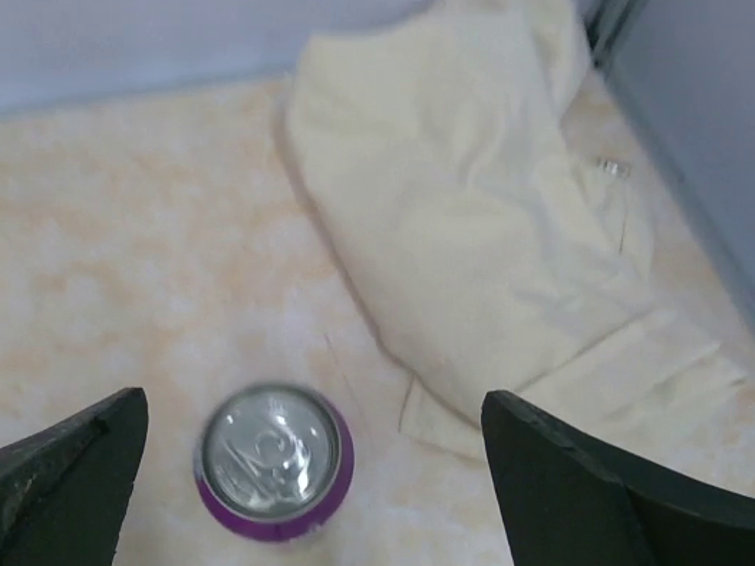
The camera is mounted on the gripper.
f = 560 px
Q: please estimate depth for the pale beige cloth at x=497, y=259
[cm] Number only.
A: 33.3
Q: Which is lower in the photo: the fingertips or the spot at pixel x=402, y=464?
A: the spot at pixel x=402, y=464
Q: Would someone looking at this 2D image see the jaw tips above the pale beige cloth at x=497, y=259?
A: no
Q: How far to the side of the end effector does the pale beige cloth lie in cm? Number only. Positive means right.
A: 10.3
